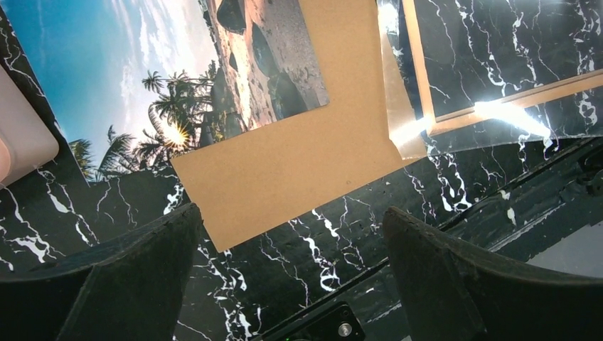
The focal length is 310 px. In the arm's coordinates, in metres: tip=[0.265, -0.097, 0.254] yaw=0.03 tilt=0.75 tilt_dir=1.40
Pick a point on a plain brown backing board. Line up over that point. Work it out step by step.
Plain brown backing board: pixel (262, 177)
Spot straight below the gripper: (259, 160)
Error right in the image ≈ 0.003 m
Error up in the image ≈ -0.021 m
Image right, in the arm's axes = (cos(yaw), sin(yaw)) = (cos(0.03), sin(0.03)) = (1.000, 0.030)
Image up, in the arm's axes = (-sin(yaw), cos(yaw)) = (-0.030, 1.000)
Move = error right · image right + error up · image up = 0.003 · (1.000, 0.030) + (-0.021) · (-0.030, 1.000) = (0.004, -0.021) m
Target = tip + move = (0.265, -0.097) + (0.004, -0.021) = (0.269, -0.118) m
Distance to move = √(0.004² + (-0.021)²) = 0.021 m
Already lined up (within 0.02 m)? 0.021 ≥ 0.02, so no
